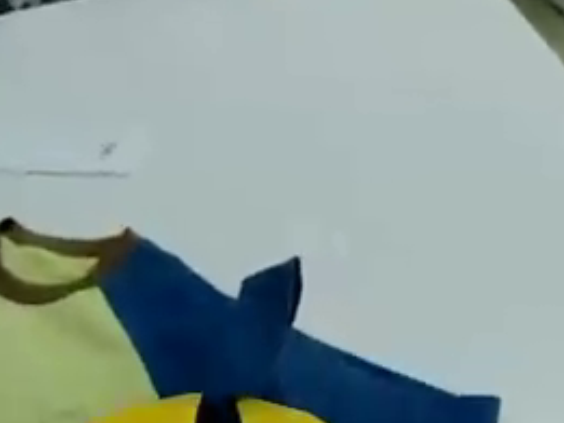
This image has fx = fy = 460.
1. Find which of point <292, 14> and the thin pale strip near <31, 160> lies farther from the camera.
Point <292, 14>.
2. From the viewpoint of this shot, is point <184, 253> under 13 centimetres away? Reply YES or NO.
NO.
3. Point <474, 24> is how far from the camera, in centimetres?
55.9 centimetres.
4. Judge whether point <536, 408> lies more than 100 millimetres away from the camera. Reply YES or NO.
YES.
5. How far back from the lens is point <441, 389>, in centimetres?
22.1 centimetres.
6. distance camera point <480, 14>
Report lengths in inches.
23.3 inches.
